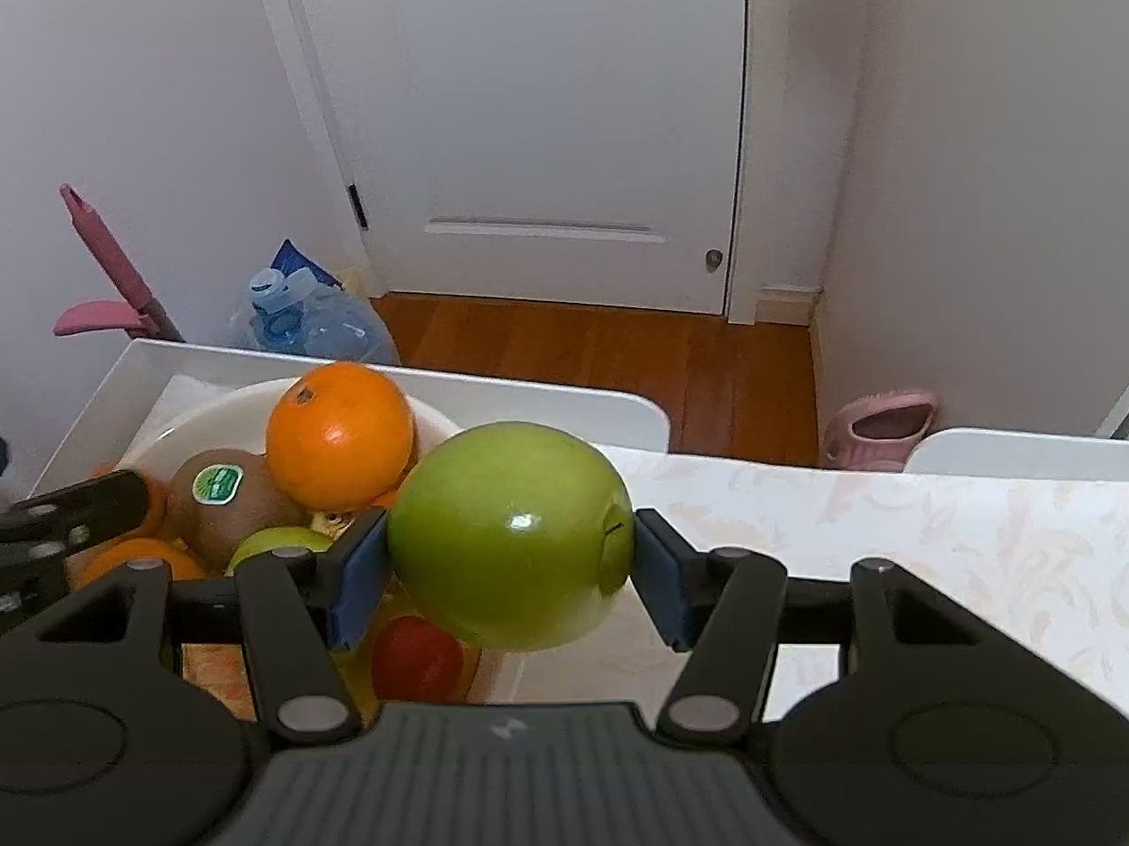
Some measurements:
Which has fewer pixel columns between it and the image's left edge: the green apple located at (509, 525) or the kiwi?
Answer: the kiwi
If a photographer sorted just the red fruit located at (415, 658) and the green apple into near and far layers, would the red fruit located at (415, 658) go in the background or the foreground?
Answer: the background
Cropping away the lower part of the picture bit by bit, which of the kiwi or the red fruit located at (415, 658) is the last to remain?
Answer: the kiwi
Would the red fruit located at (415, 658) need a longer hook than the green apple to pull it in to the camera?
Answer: yes
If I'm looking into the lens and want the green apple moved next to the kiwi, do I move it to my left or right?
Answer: right
